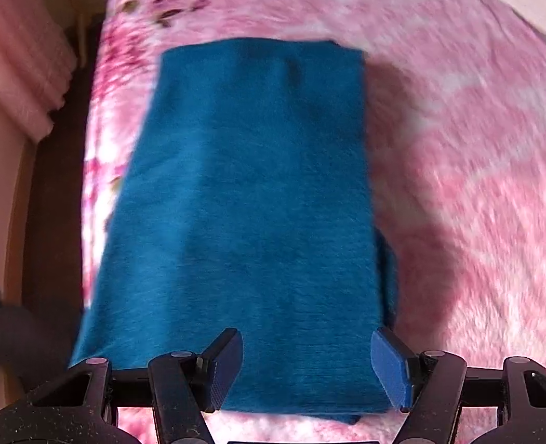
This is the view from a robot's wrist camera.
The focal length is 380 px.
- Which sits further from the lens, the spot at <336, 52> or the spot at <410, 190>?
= spot at <336, 52>
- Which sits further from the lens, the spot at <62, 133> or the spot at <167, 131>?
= spot at <62, 133>
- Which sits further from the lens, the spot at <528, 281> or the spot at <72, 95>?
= spot at <72, 95>
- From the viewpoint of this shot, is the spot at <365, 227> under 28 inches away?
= yes
